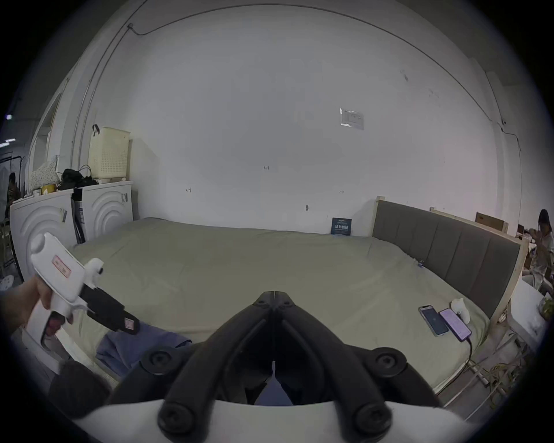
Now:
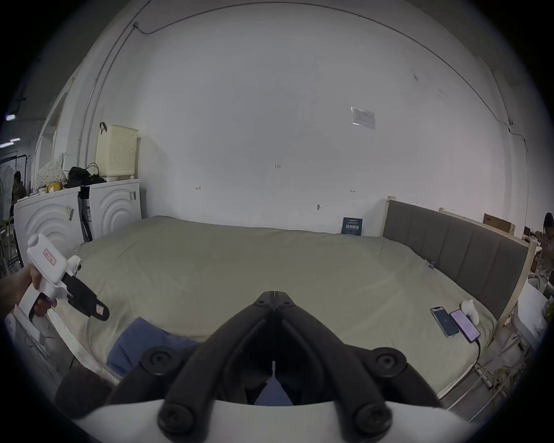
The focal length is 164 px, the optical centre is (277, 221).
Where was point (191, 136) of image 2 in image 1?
[181, 138]
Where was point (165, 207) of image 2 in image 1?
[156, 209]
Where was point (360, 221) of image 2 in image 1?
[349, 221]
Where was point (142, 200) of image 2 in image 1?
[133, 202]
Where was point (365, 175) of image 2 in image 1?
[354, 176]
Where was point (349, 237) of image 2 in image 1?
[338, 237]
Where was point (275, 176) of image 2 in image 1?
[264, 178]
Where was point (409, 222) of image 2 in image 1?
[398, 221]
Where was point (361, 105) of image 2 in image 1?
[350, 107]
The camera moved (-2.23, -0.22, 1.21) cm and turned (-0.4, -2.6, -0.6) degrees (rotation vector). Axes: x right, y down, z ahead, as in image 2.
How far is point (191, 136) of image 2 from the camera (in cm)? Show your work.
Match in image 1: (181, 138)
Lens distortion: too large to triangulate
Estimated depth ≈ 114.2 cm
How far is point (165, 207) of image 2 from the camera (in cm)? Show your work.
Match in image 1: (156, 209)
Lens distortion: too large to triangulate
Estimated depth ≈ 128.8 cm
